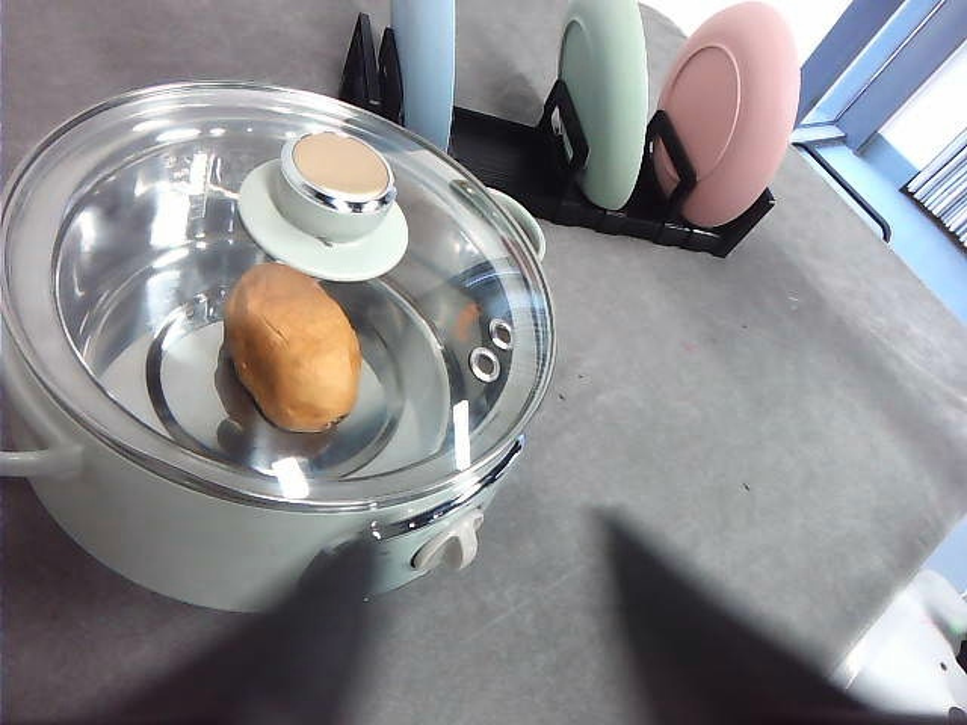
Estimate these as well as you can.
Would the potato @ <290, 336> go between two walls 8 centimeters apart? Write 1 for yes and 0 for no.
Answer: 1
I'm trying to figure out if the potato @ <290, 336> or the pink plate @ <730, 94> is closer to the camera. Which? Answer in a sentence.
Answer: Weighing the potato @ <290, 336> against the pink plate @ <730, 94> for camera distance, the nearer is the potato.
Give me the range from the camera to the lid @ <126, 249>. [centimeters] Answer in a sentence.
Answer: In this image, the depth of the lid @ <126, 249> is roughly 33.9 centimeters.
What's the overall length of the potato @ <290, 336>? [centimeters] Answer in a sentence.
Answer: Measured end to end, the potato @ <290, 336> is approximately 8.8 centimeters.
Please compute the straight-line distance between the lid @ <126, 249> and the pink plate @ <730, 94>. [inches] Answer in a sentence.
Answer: The pink plate @ <730, 94> lies at a distance from the lid @ <126, 249> of about 19.5 inches.
